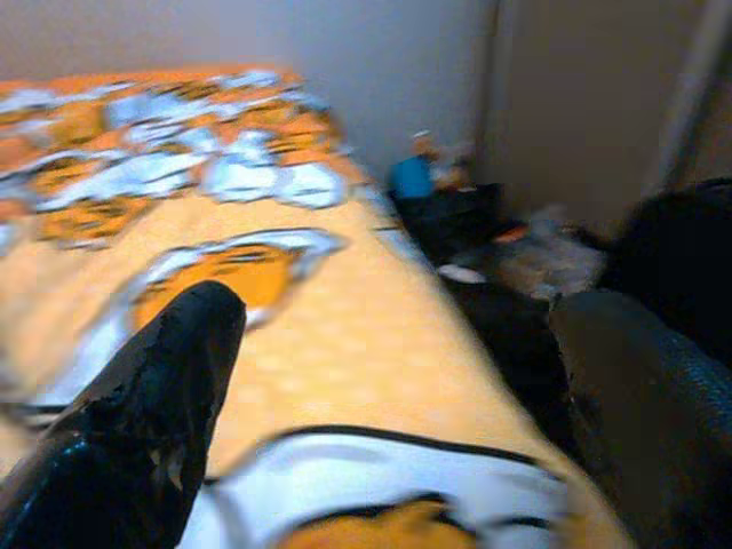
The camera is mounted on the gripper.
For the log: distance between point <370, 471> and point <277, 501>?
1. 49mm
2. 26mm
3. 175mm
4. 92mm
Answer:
1.
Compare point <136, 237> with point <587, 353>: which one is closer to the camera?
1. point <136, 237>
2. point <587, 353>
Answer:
2.
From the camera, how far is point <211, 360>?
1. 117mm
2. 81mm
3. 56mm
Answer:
2.
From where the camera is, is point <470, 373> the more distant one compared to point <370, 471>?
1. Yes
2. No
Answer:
1.
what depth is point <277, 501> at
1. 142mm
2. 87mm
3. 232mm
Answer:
3.
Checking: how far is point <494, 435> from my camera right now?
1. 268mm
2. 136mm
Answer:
1.
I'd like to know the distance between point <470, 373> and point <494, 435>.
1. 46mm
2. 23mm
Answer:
1.
